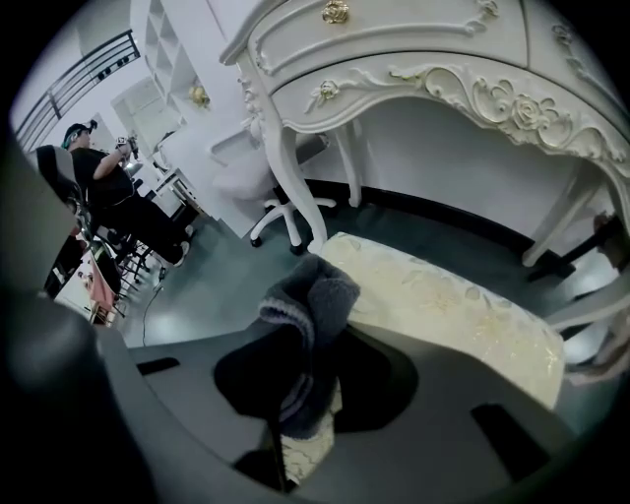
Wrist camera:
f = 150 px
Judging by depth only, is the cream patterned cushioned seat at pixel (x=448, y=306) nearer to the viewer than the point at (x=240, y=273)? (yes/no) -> Yes
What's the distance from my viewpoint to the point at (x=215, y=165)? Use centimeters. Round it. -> Its depth is about 67 cm.
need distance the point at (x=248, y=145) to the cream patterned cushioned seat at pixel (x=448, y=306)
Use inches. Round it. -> It comes to 42 in.
